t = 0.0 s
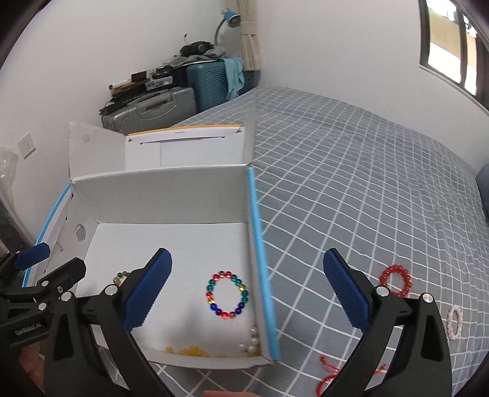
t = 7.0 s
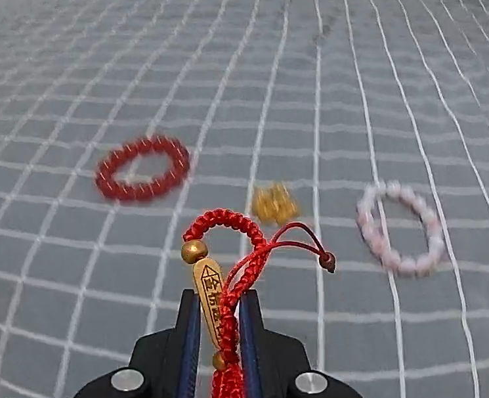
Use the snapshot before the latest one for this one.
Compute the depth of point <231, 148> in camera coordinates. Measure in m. Its depth is about 0.467m.
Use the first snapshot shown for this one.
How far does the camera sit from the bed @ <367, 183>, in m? Around 0.443m.
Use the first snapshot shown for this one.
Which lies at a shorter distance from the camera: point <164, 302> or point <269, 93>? It's point <164, 302>.
